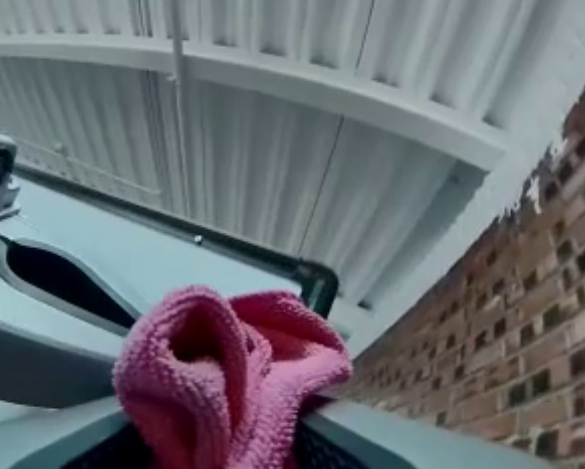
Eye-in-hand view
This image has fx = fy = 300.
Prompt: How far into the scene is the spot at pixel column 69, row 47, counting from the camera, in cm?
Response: The camera is 122.7 cm from the spot at pixel column 69, row 47.

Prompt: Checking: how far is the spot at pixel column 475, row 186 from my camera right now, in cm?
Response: Roughly 121.7 cm from the viewpoint.

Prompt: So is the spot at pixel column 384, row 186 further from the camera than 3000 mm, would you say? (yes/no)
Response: No

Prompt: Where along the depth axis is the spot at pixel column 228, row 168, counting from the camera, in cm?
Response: Approximately 164.7 cm.

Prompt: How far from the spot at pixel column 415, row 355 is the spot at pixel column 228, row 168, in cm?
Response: I'd say 127.2 cm.

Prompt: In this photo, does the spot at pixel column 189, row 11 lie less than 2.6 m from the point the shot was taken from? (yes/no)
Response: Yes

